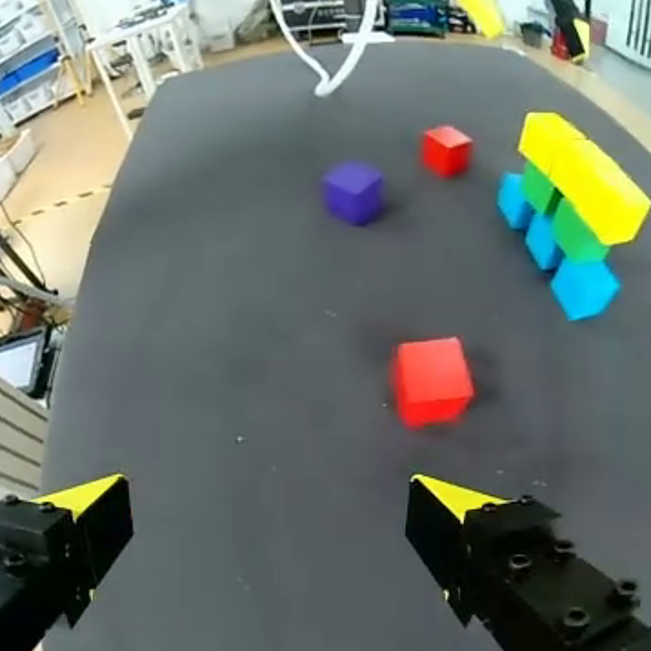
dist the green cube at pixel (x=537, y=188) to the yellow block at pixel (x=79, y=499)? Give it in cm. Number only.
28.0
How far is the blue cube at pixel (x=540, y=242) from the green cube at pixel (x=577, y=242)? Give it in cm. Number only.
3.9
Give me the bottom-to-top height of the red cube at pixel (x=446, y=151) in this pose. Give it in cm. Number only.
2.8
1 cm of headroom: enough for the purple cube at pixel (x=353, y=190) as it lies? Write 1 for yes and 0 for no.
0
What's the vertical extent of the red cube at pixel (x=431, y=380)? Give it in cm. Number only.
3.1
